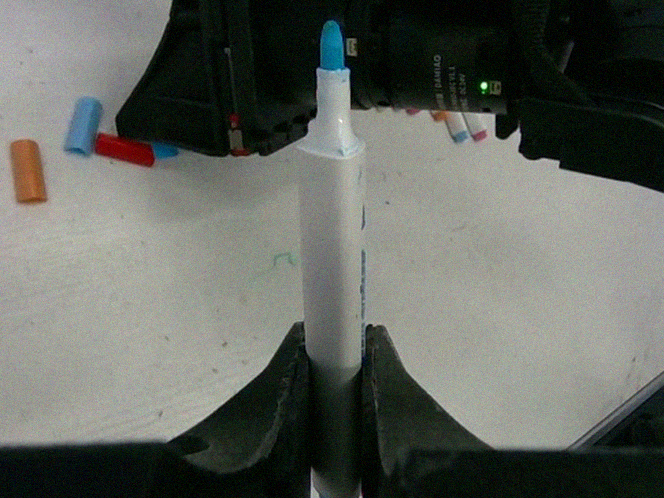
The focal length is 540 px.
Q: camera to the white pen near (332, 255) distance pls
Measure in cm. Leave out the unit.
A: 9.5
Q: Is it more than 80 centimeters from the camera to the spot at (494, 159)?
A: no
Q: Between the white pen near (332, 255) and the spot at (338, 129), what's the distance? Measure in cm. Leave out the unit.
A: 2.2
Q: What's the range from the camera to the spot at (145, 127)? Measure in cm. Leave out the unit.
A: 28.8
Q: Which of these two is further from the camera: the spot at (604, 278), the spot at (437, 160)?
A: spot at (604, 278)
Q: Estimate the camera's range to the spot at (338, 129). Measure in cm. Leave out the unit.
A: 8.8
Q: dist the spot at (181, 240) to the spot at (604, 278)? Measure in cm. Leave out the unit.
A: 42.6
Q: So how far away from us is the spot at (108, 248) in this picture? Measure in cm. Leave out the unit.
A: 29.7
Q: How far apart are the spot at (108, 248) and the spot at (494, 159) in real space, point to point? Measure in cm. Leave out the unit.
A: 32.6
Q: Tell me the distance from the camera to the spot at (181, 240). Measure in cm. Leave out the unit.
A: 31.7
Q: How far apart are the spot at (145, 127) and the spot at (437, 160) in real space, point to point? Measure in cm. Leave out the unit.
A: 23.3
